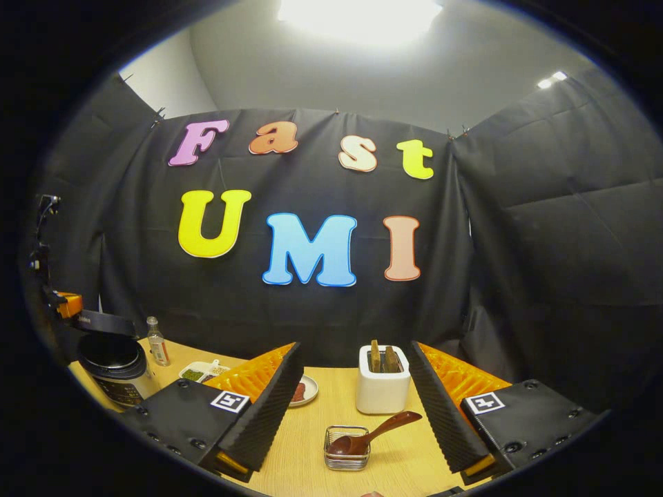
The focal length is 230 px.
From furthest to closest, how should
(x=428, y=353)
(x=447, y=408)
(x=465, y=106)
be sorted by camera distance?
1. (x=465, y=106)
2. (x=428, y=353)
3. (x=447, y=408)

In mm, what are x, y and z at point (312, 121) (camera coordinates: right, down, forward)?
(-126, -773, 1019)

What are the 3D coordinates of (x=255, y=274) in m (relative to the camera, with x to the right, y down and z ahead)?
(-0.303, 0.113, 0.838)

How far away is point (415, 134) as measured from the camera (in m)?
1.076

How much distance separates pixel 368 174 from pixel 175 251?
964 mm

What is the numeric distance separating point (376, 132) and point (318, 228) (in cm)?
70.7

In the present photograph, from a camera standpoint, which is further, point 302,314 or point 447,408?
point 302,314

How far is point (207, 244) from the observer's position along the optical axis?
32.33 inches

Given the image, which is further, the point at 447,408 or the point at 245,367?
the point at 245,367

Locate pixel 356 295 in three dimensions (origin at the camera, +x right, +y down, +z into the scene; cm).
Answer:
(9.8, 21.5, 86.8)

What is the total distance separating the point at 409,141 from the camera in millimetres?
1055

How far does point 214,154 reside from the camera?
3.043 feet

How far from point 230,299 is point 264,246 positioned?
0.284 m

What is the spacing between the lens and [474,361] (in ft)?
2.129

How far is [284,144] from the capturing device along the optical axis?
3.182 feet

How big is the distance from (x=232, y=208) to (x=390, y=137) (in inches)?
35.51

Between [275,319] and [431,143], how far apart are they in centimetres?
132.3

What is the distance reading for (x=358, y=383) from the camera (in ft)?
1.410

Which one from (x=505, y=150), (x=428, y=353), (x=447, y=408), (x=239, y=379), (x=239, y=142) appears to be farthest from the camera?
(x=239, y=142)

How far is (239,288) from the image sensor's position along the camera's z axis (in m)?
0.821

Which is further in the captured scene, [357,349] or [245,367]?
[357,349]

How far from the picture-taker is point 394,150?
1027 mm

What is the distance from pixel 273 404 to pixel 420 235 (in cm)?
98.3
